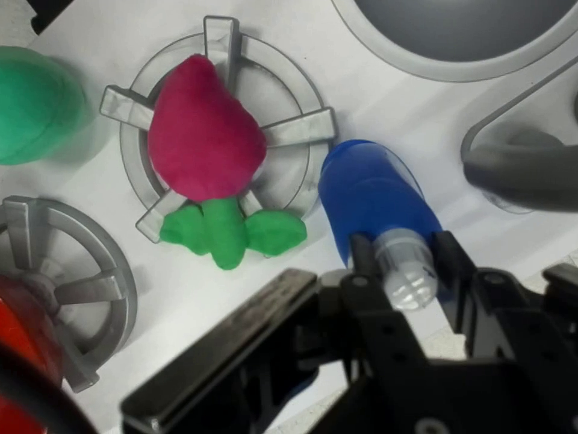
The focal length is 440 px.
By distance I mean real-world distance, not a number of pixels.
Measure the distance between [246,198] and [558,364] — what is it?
19.9cm

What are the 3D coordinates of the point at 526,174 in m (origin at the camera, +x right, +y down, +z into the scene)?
(0.068, -0.012, 0.122)

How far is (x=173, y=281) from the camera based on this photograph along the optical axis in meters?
0.311

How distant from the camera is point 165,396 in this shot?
86 mm

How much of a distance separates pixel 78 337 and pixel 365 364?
0.293 meters

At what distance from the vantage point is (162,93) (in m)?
0.237

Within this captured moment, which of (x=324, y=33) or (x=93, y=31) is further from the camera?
(x=93, y=31)

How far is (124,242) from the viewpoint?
0.312 m

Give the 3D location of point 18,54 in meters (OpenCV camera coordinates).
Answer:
(-0.149, -0.090, 0.261)

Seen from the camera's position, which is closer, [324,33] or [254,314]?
[254,314]

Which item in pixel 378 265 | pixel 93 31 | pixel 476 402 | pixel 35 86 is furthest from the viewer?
pixel 93 31

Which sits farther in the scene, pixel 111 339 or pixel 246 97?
pixel 111 339

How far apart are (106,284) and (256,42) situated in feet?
0.585

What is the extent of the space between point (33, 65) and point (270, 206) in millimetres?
153

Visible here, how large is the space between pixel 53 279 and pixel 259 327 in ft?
0.866

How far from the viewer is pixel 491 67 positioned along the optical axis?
238mm

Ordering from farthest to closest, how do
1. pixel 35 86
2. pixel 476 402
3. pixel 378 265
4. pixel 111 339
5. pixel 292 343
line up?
pixel 111 339, pixel 35 86, pixel 378 265, pixel 292 343, pixel 476 402

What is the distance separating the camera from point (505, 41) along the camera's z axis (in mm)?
233

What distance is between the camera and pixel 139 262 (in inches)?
12.35

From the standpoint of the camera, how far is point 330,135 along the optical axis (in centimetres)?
25.6

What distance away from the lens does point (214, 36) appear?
254mm

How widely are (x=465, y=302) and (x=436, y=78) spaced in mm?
167

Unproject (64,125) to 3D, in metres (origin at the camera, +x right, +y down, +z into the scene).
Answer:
(-0.131, -0.054, 0.273)
